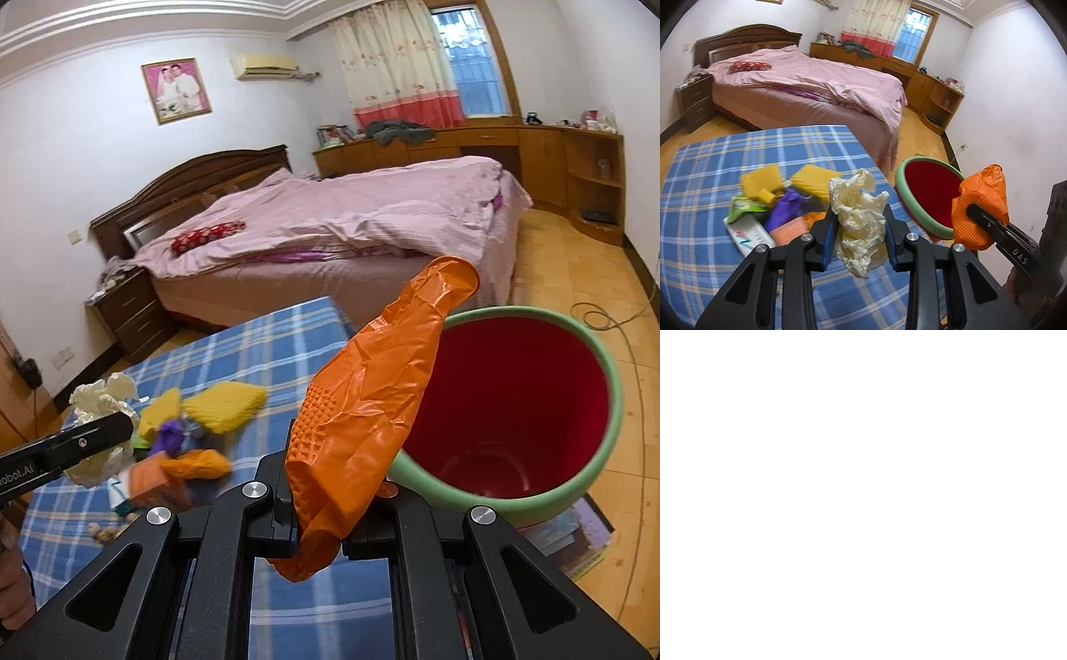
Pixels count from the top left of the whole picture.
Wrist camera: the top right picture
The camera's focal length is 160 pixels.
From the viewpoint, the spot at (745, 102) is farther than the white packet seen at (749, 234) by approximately 74.2cm.
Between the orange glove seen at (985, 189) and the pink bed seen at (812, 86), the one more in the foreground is the orange glove.
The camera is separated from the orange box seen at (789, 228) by 16.9cm.
